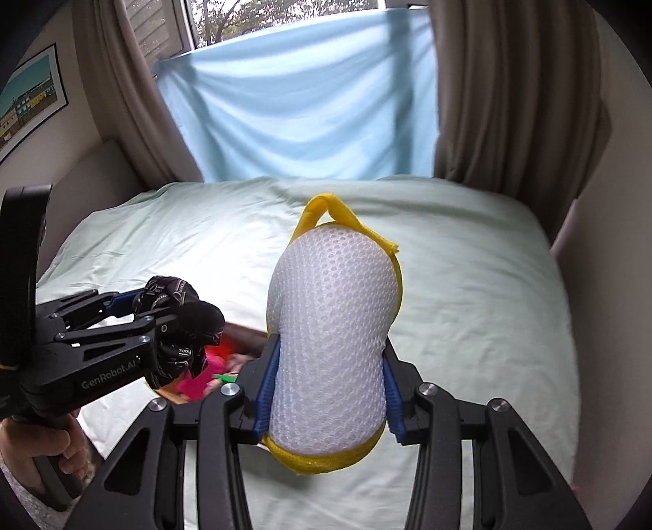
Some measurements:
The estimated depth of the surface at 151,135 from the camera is 82 cm.
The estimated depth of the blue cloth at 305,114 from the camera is 83 cm.
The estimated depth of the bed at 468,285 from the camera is 49 cm.
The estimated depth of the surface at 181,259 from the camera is 66 cm.
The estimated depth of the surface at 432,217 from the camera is 62 cm.
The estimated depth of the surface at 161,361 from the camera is 11 cm.
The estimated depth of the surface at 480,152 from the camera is 57 cm.
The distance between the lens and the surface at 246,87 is 77 cm.
